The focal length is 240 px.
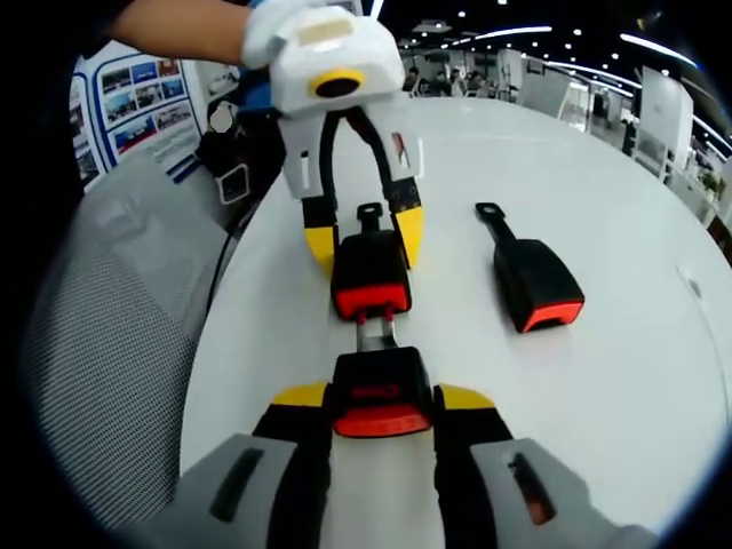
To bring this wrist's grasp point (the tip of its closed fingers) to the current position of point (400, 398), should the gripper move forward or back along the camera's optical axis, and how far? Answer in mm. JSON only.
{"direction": "back", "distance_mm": 24}

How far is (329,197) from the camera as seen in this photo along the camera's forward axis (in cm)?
16.4

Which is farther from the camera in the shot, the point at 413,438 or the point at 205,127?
the point at 205,127

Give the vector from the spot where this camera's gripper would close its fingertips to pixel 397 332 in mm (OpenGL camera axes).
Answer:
(10, 27, -30)

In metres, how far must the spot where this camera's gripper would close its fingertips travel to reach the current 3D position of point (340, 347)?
0.044

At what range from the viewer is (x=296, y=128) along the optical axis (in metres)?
0.135

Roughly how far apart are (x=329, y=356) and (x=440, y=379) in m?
0.072

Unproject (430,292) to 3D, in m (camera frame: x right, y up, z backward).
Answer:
(0.040, -0.009, -0.174)

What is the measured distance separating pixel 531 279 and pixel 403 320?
3.57 inches

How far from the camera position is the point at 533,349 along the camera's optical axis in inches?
5.05

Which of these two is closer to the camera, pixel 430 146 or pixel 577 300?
pixel 577 300

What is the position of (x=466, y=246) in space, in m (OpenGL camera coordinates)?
(0.080, 0.029, -0.202)

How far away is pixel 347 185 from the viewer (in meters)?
0.318

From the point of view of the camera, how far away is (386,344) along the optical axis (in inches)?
5.70

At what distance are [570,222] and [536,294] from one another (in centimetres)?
16.9

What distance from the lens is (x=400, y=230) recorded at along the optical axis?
173 millimetres

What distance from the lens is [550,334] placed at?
132 millimetres

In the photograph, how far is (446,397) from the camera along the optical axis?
0.094 meters

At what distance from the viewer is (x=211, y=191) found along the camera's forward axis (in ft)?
4.820

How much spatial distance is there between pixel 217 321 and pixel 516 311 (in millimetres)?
241

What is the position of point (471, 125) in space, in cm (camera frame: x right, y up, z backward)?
(26.2, 42.3, -52.4)

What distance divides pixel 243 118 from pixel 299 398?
1088 mm

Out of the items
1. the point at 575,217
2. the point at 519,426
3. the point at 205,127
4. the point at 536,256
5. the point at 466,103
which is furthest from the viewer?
the point at 205,127

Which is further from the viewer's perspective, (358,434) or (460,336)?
(460,336)

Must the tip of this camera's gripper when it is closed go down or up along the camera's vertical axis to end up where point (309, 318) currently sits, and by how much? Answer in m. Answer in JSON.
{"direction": "up", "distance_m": 0.033}

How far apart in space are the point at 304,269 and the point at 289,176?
3.41 inches

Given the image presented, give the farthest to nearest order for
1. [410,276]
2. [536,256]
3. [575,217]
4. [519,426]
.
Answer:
1. [575,217]
2. [410,276]
3. [536,256]
4. [519,426]
